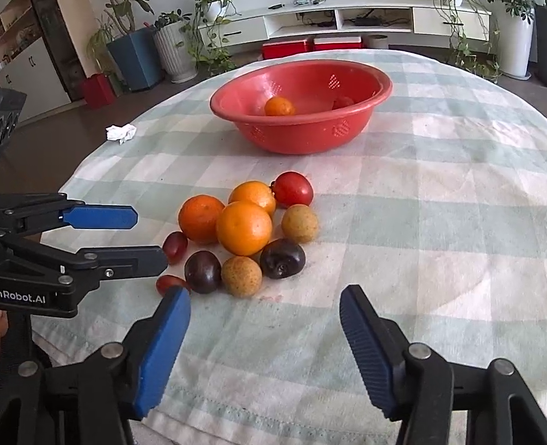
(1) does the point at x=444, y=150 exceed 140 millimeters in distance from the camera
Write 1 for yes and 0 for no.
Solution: 1
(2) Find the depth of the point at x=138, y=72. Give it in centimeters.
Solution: 224.4 centimeters
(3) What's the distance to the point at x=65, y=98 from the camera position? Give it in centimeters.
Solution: 276.9 centimeters
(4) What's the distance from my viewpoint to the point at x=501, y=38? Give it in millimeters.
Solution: 1278 millimeters
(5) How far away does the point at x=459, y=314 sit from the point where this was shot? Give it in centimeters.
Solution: 15.9 centimeters
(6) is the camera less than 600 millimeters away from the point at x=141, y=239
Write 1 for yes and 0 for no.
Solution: 1
